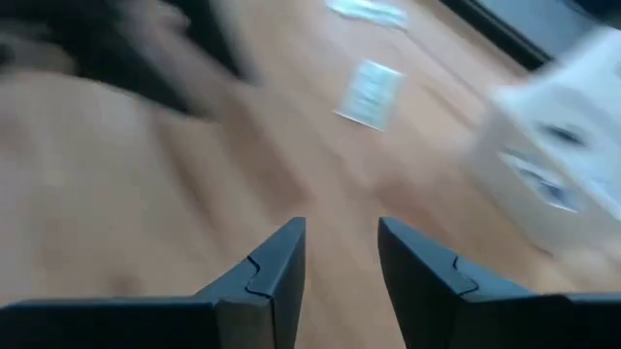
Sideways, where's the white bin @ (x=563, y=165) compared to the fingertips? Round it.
Right by 15 cm
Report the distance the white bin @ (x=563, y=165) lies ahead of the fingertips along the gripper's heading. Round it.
Around 10 cm
